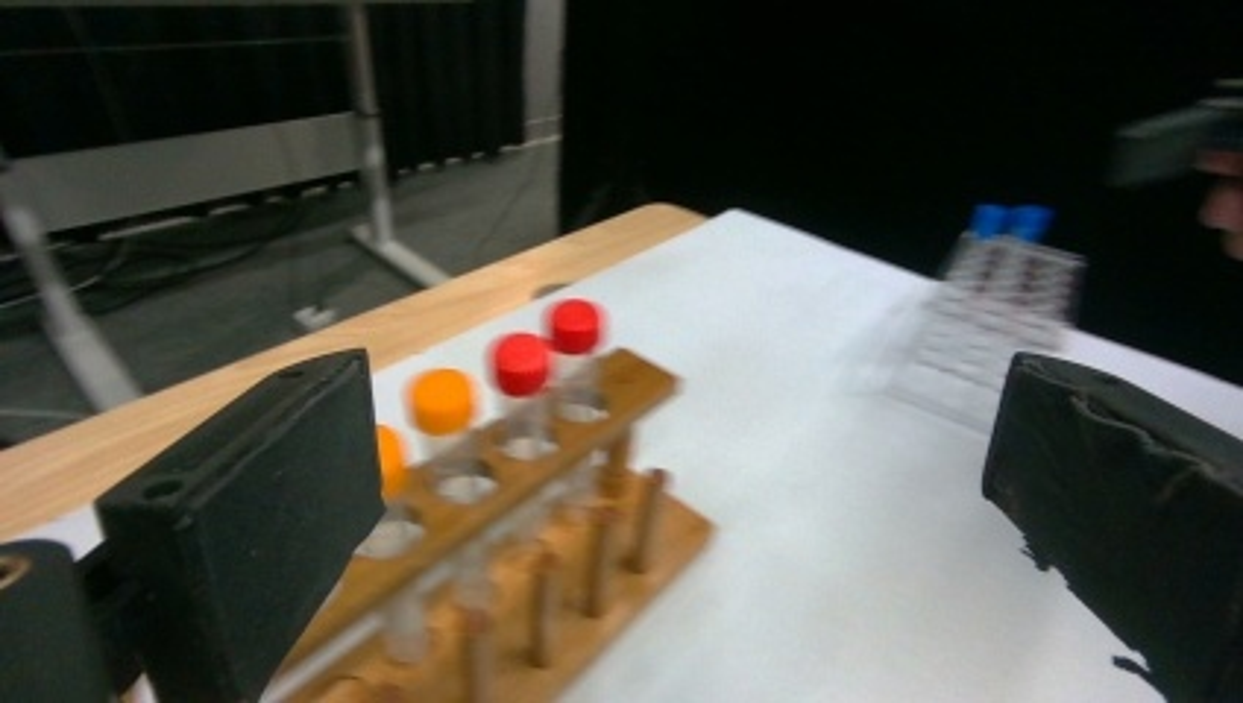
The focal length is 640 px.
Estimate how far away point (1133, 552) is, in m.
0.07
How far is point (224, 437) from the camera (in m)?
0.07
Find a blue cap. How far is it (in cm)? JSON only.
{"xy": [989, 212], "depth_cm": 41.1}
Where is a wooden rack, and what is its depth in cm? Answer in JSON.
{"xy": [649, 531], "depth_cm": 26.3}
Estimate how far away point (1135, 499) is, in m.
0.07
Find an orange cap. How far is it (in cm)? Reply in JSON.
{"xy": [441, 399], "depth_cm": 19.2}
